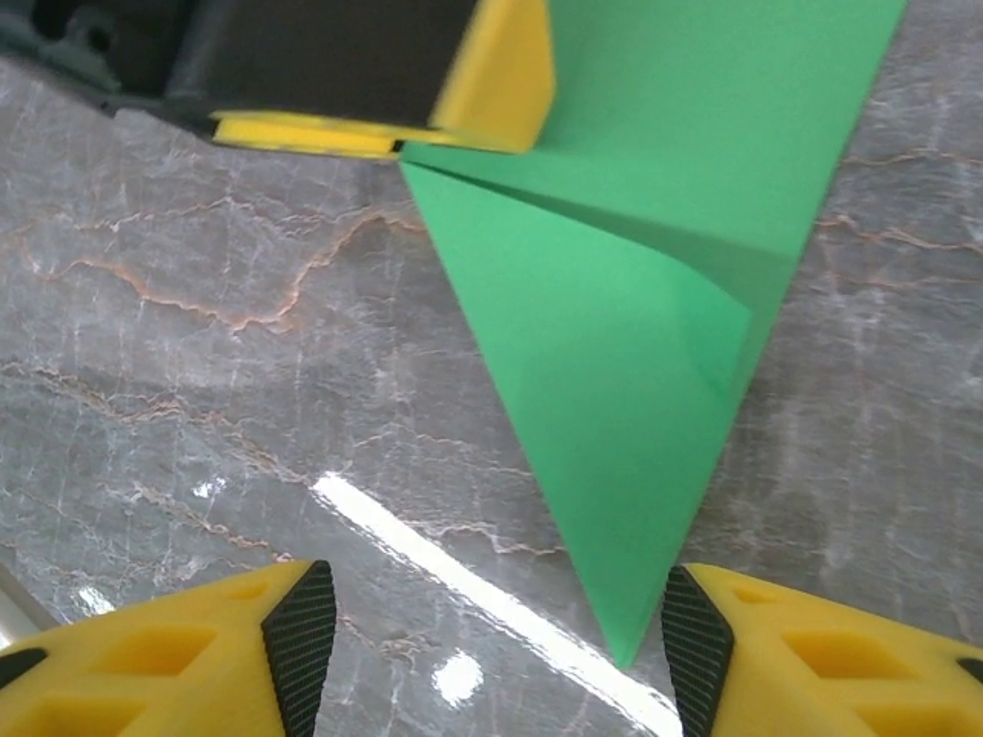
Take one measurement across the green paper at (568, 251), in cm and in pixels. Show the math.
Actual size ≈ 10.2 cm
Endpoints: (412, 187), (767, 334)
Apparent size = sqrt((767 - 412)^2 + (334 - 187)^2) = 384 px
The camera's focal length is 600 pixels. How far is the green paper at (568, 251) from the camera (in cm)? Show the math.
Distance = focal length * actual size / apparent size = 600 * 10.2 / 384 = 15.9 cm
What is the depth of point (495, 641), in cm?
15.1
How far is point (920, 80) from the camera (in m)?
0.13
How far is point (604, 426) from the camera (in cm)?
14.6
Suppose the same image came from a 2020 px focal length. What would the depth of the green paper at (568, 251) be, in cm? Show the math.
Distance = focal length * actual size / apparent size = 2020 * 10.2 / 384 = 53.7 cm
